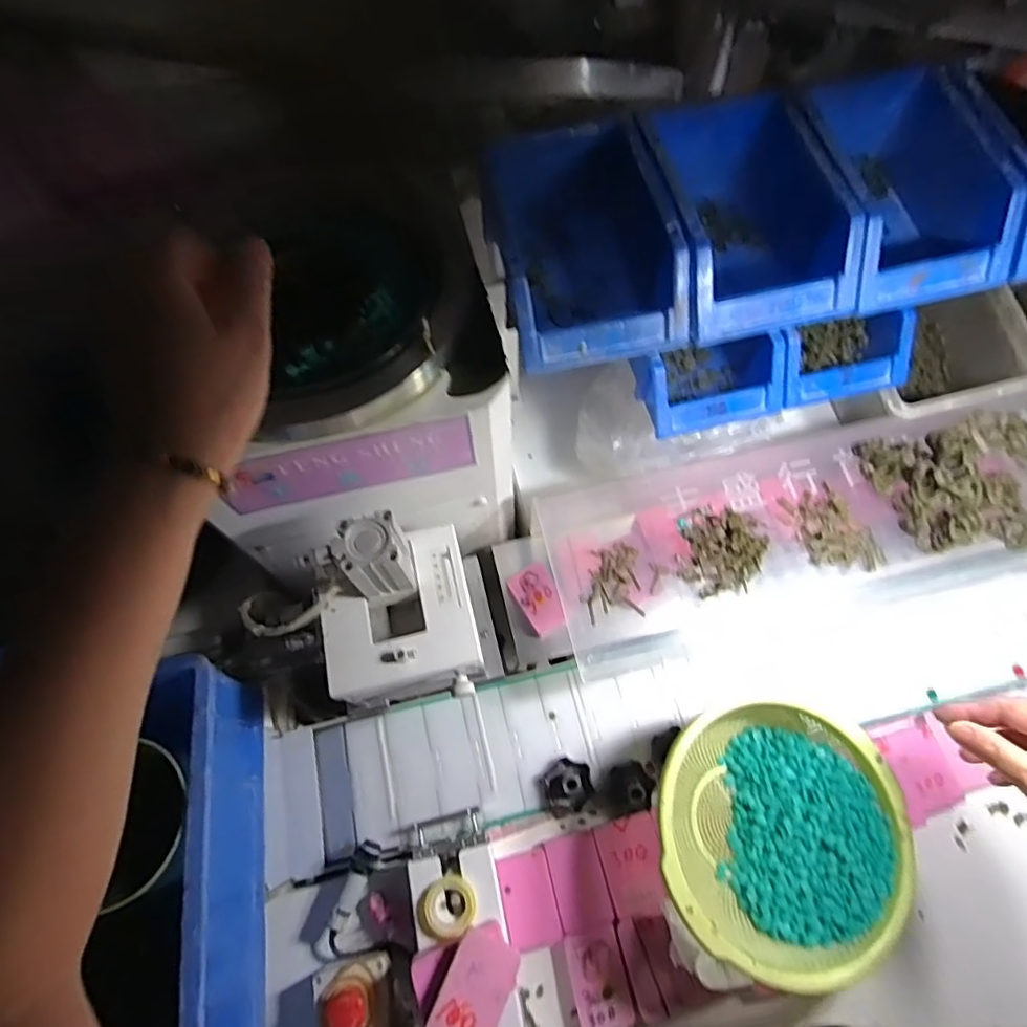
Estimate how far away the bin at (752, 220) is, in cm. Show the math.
Edge pixels: (732, 101), (790, 328)
Actual size ≈ 18.3 cm
Size in the image = √((790 - 732)² + (328 - 101)²) = 234 px
Focal length ≈ 590 px
Depth = focal length × actual size / size in the image = 590 × 18.3 / 234 = 46.1 cm
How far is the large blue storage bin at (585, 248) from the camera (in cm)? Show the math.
Edge pixels: (560, 129), (607, 362)
Actual size ≈ 18.2 cm
Size in the image = √((607 - 560)² + (362 - 129)²) = 238 px
Depth = focal length × actual size / size in the image = 590 × 18.2 / 238 = 45.1 cm
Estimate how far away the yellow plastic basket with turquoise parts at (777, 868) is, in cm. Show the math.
Edge pixels: (785, 701), (785, 993)
Actual size ≈ 23.4 cm
Size in the image = 993 - 701 = 292 px
Depth = focal length × actual size / size in the image = 590 × 23.4 / 292 = 47.3 cm
